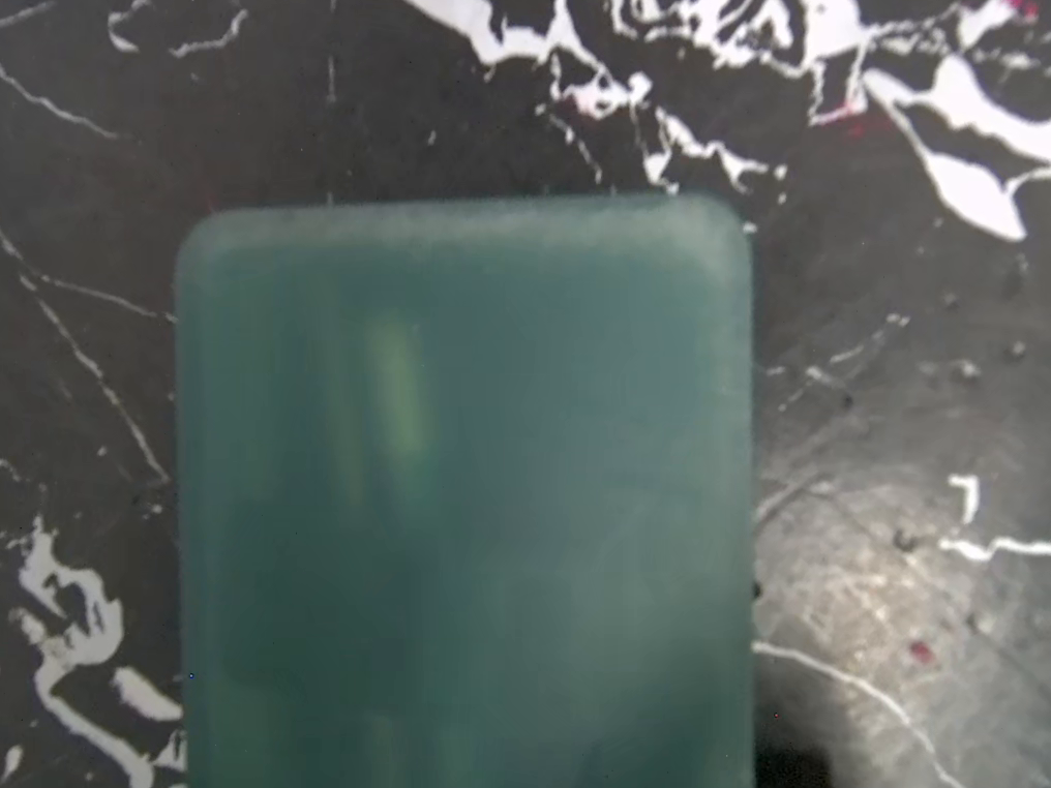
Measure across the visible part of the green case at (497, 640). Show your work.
True span ≈ 6.3 cm
Opposite edges: (183, 642), (749, 640)
Apparent span = √((749 - 183)² + (642 - 640)²) = 566 px
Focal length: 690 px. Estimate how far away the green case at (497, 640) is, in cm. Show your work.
Distance = focal length × true span / apparent span = 690 × 6.3 / 566 = 7.7 cm
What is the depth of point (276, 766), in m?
0.078
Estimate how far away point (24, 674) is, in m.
0.114
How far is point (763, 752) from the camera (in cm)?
10.3
